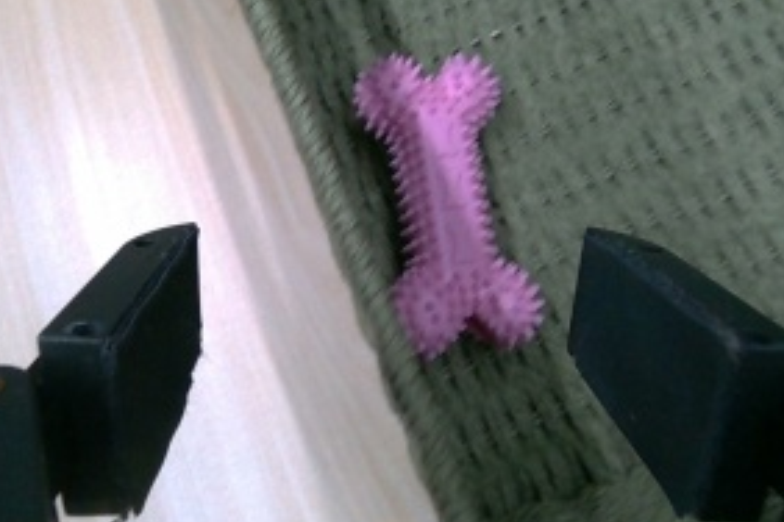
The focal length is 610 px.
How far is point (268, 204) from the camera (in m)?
0.269
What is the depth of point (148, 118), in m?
0.287
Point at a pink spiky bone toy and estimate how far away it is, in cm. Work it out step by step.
Pixel: (465, 287)
Edge pixels: (426, 78), (472, 329)
Size in pixels = √((472 − 426)² + (329 − 78)²) = 255 px
Actual size ≈ 9.7 cm
Distance = focal length × actual size / size in pixels = 610 × 9.7 / 255 = 23.2 cm
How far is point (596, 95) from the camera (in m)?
0.259
